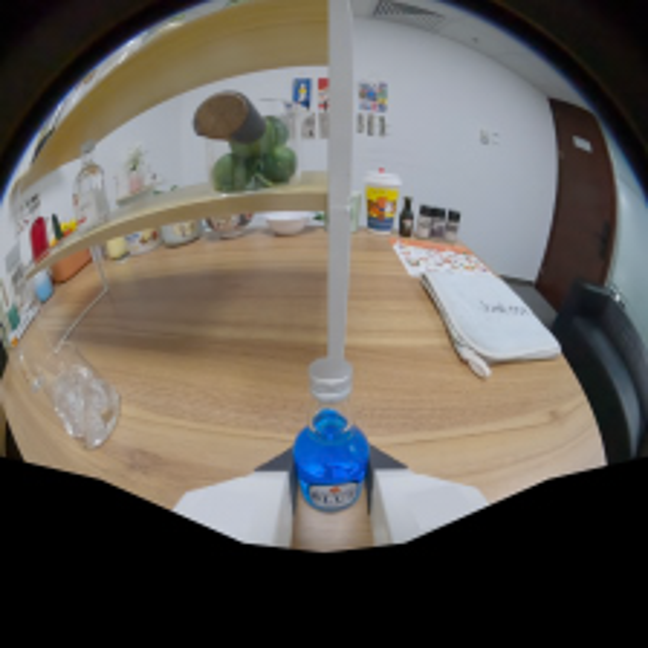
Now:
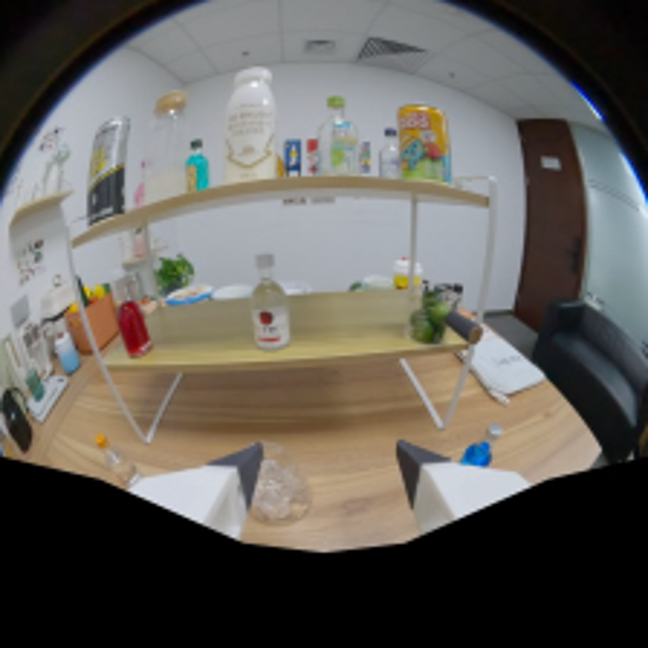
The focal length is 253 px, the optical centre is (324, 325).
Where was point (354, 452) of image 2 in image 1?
[182, 388]
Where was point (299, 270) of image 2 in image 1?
hidden
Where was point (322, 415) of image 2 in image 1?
[184, 333]
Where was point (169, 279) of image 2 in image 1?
hidden
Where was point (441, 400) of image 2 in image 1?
[363, 343]
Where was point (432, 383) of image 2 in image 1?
[362, 315]
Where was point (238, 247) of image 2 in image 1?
hidden
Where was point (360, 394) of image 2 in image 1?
[245, 314]
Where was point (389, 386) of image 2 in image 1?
[292, 309]
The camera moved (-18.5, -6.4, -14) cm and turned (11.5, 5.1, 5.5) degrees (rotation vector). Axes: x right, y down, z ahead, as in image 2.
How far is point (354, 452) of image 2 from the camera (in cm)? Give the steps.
Match in image 1: (182, 388)
Lens distortion: too large to triangulate
Estimated depth ≈ 31.8 cm
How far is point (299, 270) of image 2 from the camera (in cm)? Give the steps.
Match in image 1: hidden, so can't triangulate
Estimated depth ≈ 206.5 cm
